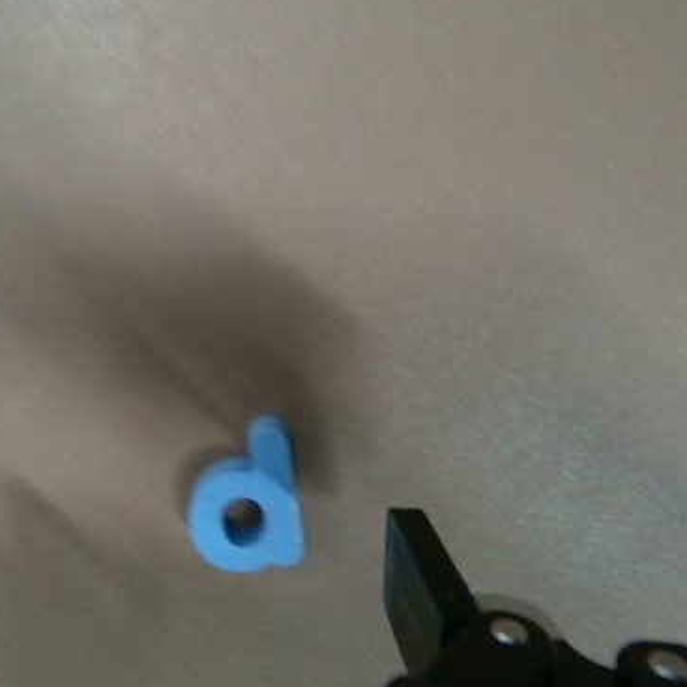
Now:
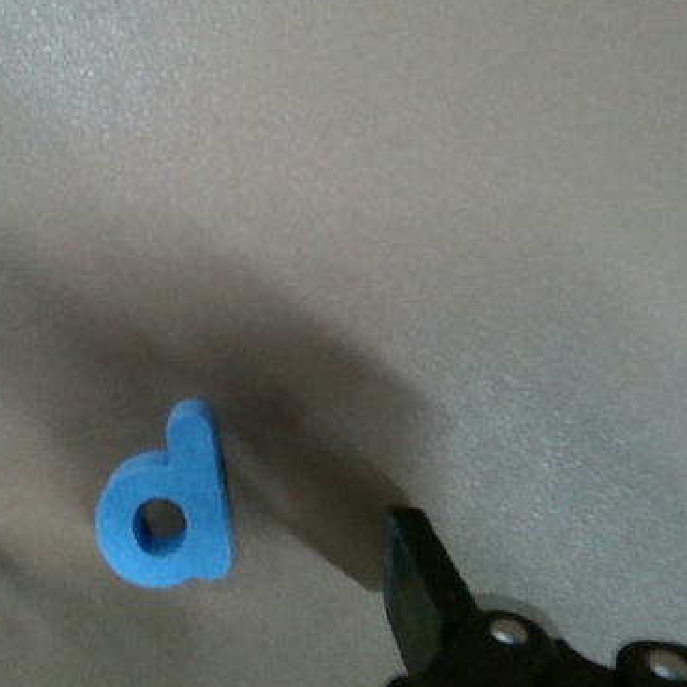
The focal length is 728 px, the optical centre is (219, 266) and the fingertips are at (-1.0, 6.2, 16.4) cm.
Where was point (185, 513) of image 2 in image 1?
[263, 510]
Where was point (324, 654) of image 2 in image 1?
[375, 632]
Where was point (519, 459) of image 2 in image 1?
[544, 468]
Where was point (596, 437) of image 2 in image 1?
[610, 450]
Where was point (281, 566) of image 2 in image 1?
[339, 554]
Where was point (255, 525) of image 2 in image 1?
[319, 520]
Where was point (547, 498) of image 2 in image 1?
[568, 501]
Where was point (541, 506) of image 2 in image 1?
[563, 508]
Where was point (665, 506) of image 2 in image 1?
[669, 508]
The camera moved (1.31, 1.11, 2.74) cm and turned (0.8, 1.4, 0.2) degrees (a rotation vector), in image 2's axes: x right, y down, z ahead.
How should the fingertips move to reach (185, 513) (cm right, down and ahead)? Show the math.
In image 1: (263, 510)
Lens distortion: small
Corrected for the turn = (263, 510) rotated by (-0.8, -1.4, -0.2) degrees = (246, 521)
Disparity in x = 246 - 185 = 61 px
Pixels from centre = 246 - 219 = 27 px
Depth = (focal length · move right - pixels from centre · move ahead) / disparity = (728 · 1.31 - 27 · 2.74) / 61 = (953.68 - 73.98) / 61 = 879.7 / 61 = 14.4 cm
Right of the camera = (x - centre x) · depth / focal length = (185 - 219) · 14.4 / 728 = -0.7 cm
Down from the camera = (y - centre y) · depth / focal length = (513 - 266) · 14.4 / 728 = 4.9 cm
Offset = (right, down, depth) - fingertips = (-0.7, 4.9, 14.4) - (-1.0, 6.2, 16.4) = (0.3, -1.3, -2.0) cm
Between the fingers? maybe
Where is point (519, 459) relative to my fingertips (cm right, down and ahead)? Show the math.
In image 1: (544, 468)
Lens distortion: small
Corrected for the turn = (544, 468) rotated by (-0.8, -1.4, -0.2) degrees = (525, 476)
Disparity in y = 476 - 459 = 17 px
Pixels from centre = 476 - 266 = 210 px
Depth = (focal length · move down - pixels from centre · move ahead) / disparity = (728 · 1.11 - 210 · 2.74) / 17 = (808.08 - 575.4) / 17 = 232.68 / 17 = 13.7 cm
Right of the camera = (x - centre x) · depth / focal length = (519 - 219) · 13.7 / 728 = 5.6 cm
Down from the camera = (y - centre y) · depth / focal length = (459 - 266) · 13.7 / 728 = 3.6 cm
Offset = (right, down, depth) - fingertips = (5.6, 3.6, 13.7) - (-1.0, 6.2, 16.4) = (6.6, -2.6, -2.7) cm
Between the fingers? no
